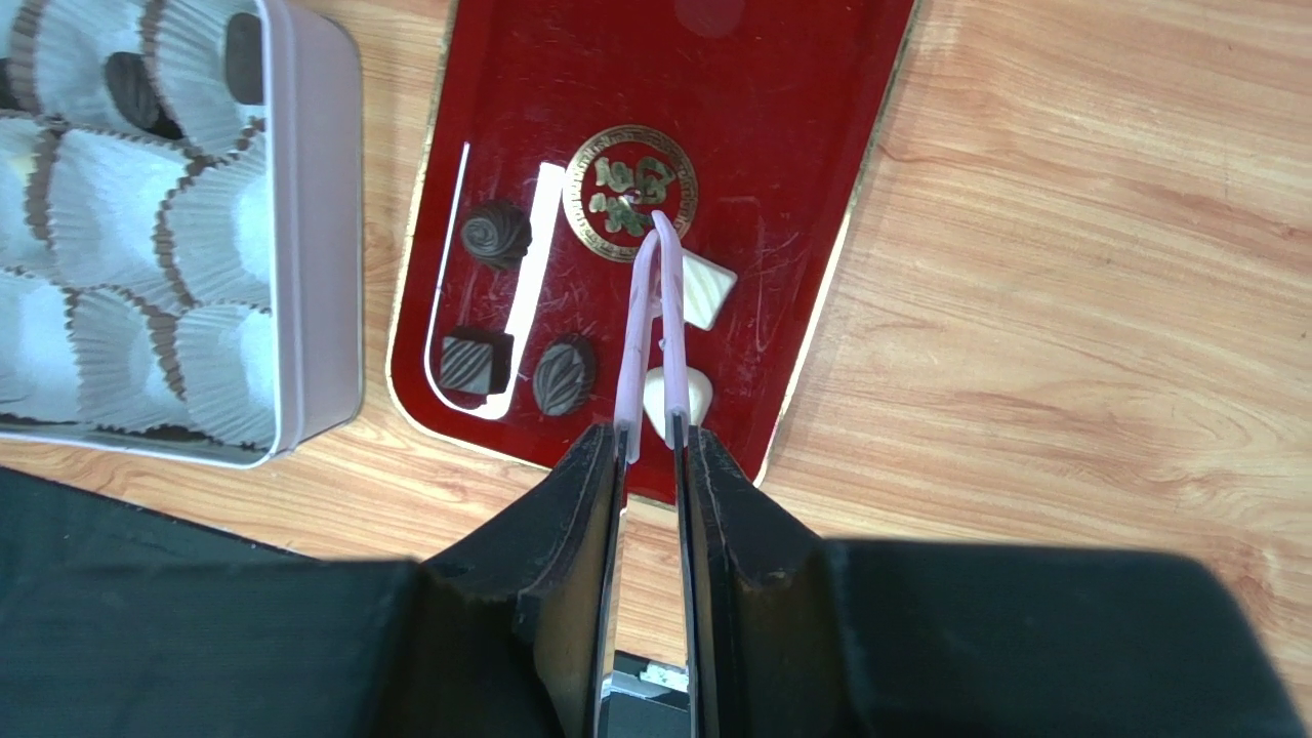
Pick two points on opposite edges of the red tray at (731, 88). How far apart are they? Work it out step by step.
Physical span ≈ 17.1 cm
Opposite edges: (426, 165), (835, 257)
Span in the image = √((835 − 426)² + (257 − 165)²) = 419 px
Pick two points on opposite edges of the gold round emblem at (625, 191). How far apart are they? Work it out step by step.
Physical span ≈ 5.5 cm
Opposite edges: (569, 220), (688, 160)
Span in the image = √((688 − 569)² + (220 − 160)²) = 133 px
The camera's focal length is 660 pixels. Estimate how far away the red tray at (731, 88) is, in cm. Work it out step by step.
Depth = focal length × physical span ÷ span in the image = 660 × 17.1 ÷ 419 = 26.9 cm
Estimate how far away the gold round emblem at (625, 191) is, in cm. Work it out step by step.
Depth = focal length × physical span ÷ span in the image = 660 × 5.5 ÷ 133 = 27.3 cm
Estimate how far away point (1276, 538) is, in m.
0.27
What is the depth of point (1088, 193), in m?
0.26
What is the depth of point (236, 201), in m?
0.26
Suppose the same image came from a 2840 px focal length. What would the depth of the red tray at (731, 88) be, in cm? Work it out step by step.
Depth = focal length × physical span ÷ span in the image = 2840 × 17.1 ÷ 419 = 115.9 cm
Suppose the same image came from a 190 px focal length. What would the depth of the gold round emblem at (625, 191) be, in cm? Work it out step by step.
Depth = focal length × physical span ÷ span in the image = 190 × 5.5 ÷ 133 = 7.9 cm
